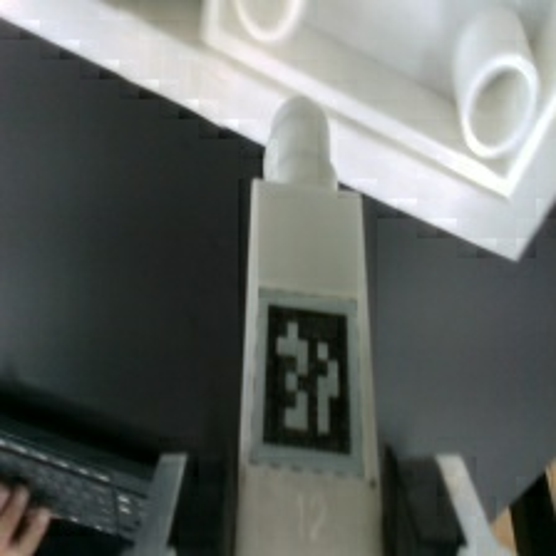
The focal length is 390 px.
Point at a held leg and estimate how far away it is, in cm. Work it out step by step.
Location: (306, 299)
Edge pixels: (246, 326), (368, 326)
Apparent span = 368 - 246 = 122 px
Actual span: about 2.5 cm
Depth = focal length * actual span / apparent span = 390 * 2.5 / 122 = 8.0 cm
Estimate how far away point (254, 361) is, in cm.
7.8
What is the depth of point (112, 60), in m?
0.197
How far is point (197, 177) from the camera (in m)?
0.260
